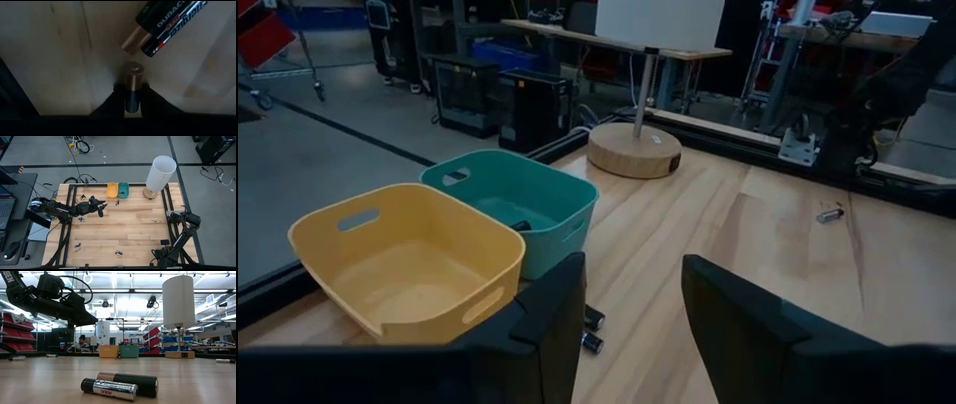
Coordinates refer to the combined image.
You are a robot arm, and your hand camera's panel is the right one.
[request] Approach-axis distance from fingertips to the yellow tray at (406, 263), please. Report lengths in centimetres. Number only.
[reply] 17.9
[request] Which direction and how far sideways to align the fingertips with the yellow tray at (406, 263)? Report lengths in centimetres. Number only. Count right as positive.
[reply] -17.7
